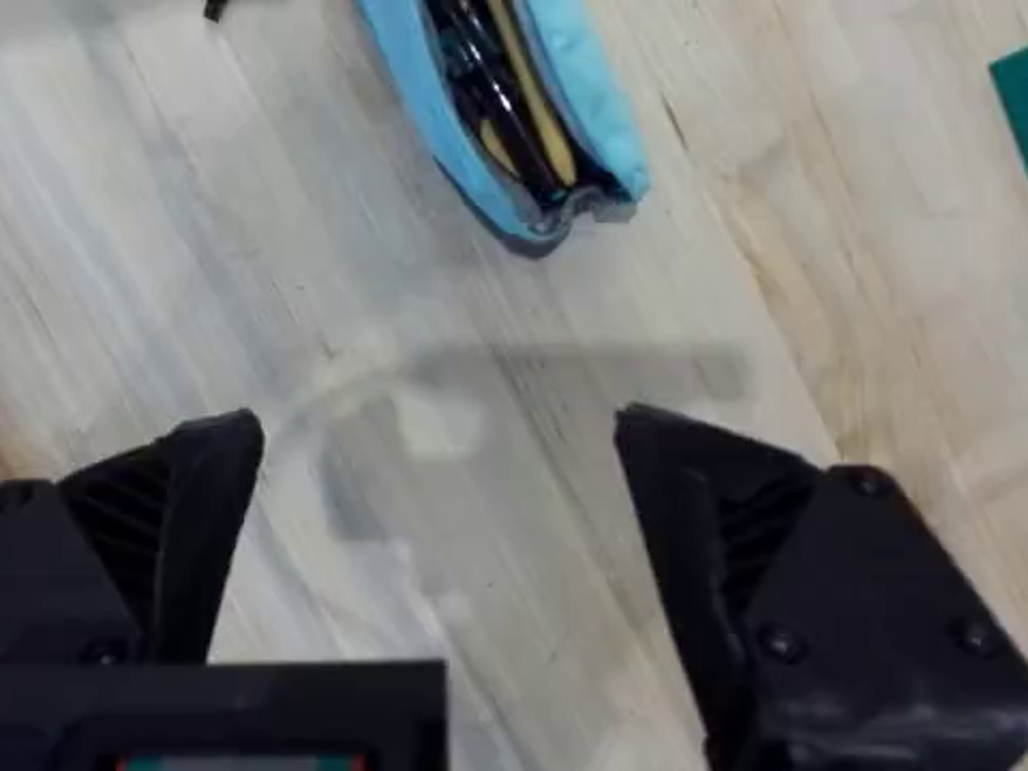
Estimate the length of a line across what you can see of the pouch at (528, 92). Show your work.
Physical size ≈ 7.8 cm
Edges: (424, 139), (602, 60)
Size in pixels = sqrt((602 - 424)^2 + (139 - 60)^2) = 195 px
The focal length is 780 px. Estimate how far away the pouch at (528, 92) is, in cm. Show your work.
Depth = focal length * physical size / size in pixels = 780 * 7.8 / 195 = 31.2 cm
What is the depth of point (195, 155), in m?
0.405
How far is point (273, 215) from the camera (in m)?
0.406
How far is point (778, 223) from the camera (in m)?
0.396
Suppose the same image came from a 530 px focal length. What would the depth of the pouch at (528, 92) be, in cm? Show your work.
Depth = focal length * physical size / size in pixels = 530 * 7.8 / 195 = 21.2 cm
